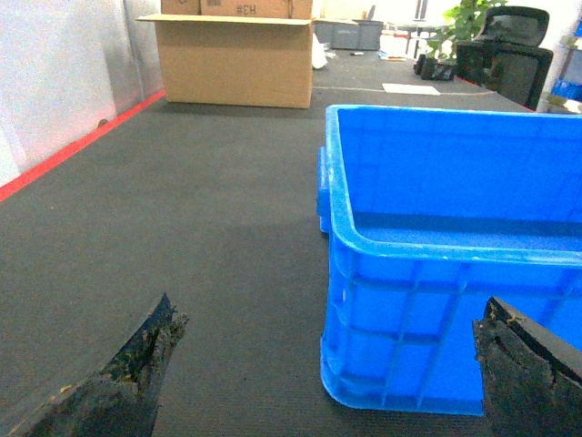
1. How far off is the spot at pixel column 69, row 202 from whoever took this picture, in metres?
about 0.597 m
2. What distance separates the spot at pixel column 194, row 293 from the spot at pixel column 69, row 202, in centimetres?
about 33.3 cm
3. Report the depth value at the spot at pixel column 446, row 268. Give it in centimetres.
about 22.5 cm
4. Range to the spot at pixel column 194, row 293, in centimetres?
about 41.9 cm
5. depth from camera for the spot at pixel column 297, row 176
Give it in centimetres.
about 70.7 cm
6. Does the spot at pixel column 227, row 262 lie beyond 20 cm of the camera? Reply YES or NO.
YES
